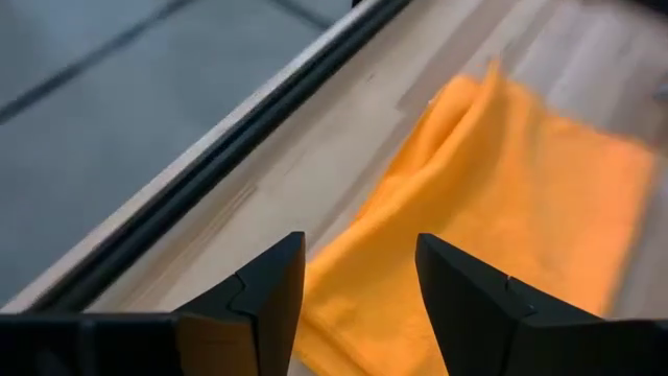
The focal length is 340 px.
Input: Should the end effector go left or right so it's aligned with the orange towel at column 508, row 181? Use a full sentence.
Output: In the photo, the orange towel is found to the right of the gripper.
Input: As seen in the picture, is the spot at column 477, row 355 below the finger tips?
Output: Yes.
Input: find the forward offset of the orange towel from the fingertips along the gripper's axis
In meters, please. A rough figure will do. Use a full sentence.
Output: Counting only the direction the gripper points, the orange towel is ahead of the jaw tips by 0.18 m.
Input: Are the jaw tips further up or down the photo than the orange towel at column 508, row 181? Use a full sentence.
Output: The jaw tips are further down in the photo.
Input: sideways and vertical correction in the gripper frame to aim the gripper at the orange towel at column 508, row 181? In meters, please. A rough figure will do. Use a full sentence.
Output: The in-plane displacement from the gripper axis to the orange towel at column 508, row 181 amounts to 0.14 m right and 0.04 m down.
